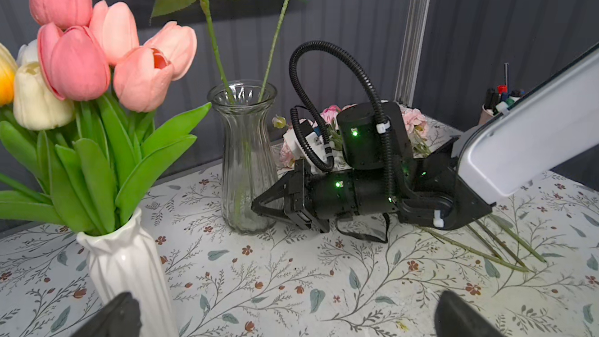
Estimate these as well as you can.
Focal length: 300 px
<question>What planar move lines the claw up with the pink tulips @ (x=71, y=61), no forward motion? Use a full sentence.</question>
<answer>The lateral and vertical move bringing the gripper in line with the pink tulips @ (x=71, y=61) is 0.126 metres left and 0.043 metres up.</answer>
<question>Forward distance along the gripper's pointing direction, fingertips to the white vase @ (x=127, y=277)? Use a full sentence.</question>
<answer>Counting only the direction the gripper points, the white vase @ (x=127, y=277) is ahead of the jaw tips by 0.122 metres.</answer>
<question>In this wrist-cam shot, is the white vase @ (x=127, y=277) right of the fingers?</question>
<answer>no</answer>
<question>how far forward along the gripper's axis is the pink tulips @ (x=71, y=61) relative to the finger tips
Use a full sentence.</question>
<answer>Moving straight along its axis, the tool tip reaches the level of the pink tulips @ (x=71, y=61) after 0.116 metres.</answer>
